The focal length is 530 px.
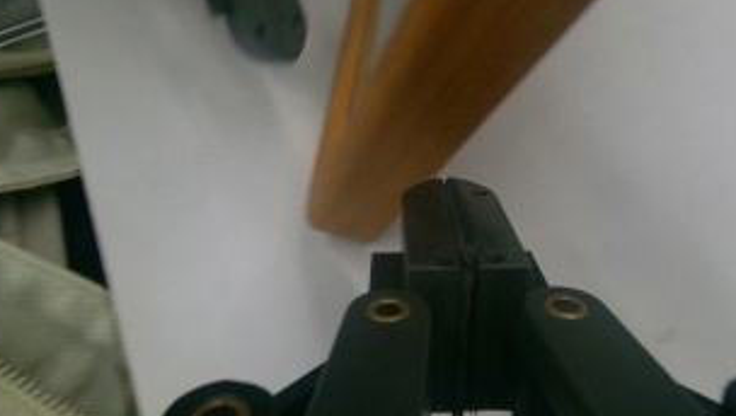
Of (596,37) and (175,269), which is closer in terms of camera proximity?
(175,269)

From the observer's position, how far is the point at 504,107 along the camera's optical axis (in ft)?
0.568

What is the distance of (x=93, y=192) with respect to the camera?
173 mm

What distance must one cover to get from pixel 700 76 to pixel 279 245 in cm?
15.1

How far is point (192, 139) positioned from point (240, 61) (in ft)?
0.117

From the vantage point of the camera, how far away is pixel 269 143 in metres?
0.175

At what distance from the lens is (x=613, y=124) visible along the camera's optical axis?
0.166 m

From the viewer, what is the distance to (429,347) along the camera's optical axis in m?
0.064

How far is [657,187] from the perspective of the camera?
0.154 metres

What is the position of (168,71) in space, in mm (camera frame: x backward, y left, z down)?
(-195, 73, -50)

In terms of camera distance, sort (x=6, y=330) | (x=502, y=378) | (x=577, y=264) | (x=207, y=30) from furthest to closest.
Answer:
(x=207, y=30)
(x=6, y=330)
(x=577, y=264)
(x=502, y=378)

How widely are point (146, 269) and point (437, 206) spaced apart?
0.333ft

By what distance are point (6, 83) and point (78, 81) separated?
55 millimetres

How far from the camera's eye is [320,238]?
15.8 centimetres

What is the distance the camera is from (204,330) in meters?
0.148

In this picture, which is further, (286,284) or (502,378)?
(286,284)

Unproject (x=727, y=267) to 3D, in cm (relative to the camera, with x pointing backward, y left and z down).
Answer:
(-14.2, -10.1, 1.7)

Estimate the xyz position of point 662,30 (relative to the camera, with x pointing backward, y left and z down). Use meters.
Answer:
(-0.182, -0.107, -0.065)

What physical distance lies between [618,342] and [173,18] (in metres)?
0.202

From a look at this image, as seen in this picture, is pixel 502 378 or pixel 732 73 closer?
pixel 502 378

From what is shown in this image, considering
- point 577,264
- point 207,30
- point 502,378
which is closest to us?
point 502,378

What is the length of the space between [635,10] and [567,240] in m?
0.100

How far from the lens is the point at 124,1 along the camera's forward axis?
0.214m
